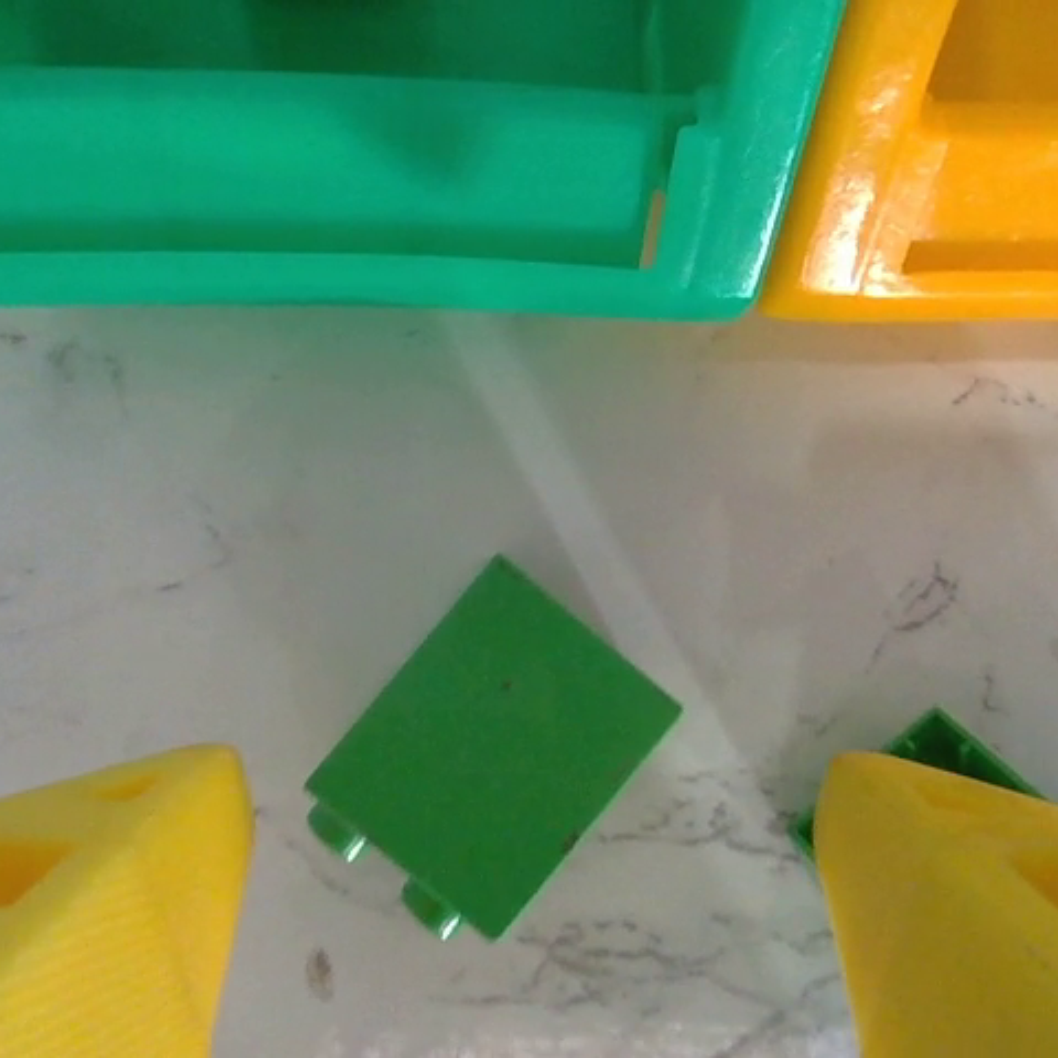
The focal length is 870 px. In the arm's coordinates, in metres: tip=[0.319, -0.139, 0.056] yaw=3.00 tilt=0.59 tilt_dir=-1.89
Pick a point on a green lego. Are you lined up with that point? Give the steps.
Green lego: at (501, 739)
Where the gripper would land: (522, 768)
Offset right in the image ≈ -0.003 m
Offset up in the image ≈ 0.004 m
Image right, in the arm's axes = (cos(yaw), sin(yaw)) = (cos(3.00), sin(3.00)) = (-0.990, 0.141)
Image up, in the arm's axes = (-sin(yaw), cos(yaw)) = (-0.141, -0.990)
Move = offset right × image right + offset up × image up = -0.003 × (-0.990, 0.141) + 0.004 × (-0.141, -0.990) = (0.002, -0.004) m
New position = tip + move = (0.319, -0.139) + (0.002, -0.004) = (0.321, -0.143) m
Distance to move = √(0.002² + (-0.004)²) = 0.004 m
Lined up (within 0.02 m)? 0.004 < 0.02, so yes
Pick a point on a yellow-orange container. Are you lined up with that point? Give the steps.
Yellow-orange container: at (1017, 155)
Where the gripper would land: (522, 768)
Offset right in the image ≈ 0.058 m
Offset up in the image ≈ 0.075 m
Image right, in the arm's axes = (cos(yaw), sin(yaw)) = (cos(3.00), sin(3.00)) = (-0.990, 0.141)
Image up, in the arm's axes = (-sin(yaw), cos(yaw)) = (-0.141, -0.990)
Move = offset right × image right + offset up × image up = 0.058 × (-0.990, 0.141) + 0.075 × (-0.141, -0.990) = (-0.068, -0.066) m
New position = tip + move = (0.319, -0.139) + (-0.068, -0.066) = (0.251, -0.205) m
Distance to move = √((-0.068)² + (-0.066)²) = 0.095 m
Lined up (within 0.02 m)? 0.095 ≥ 0.02, so no
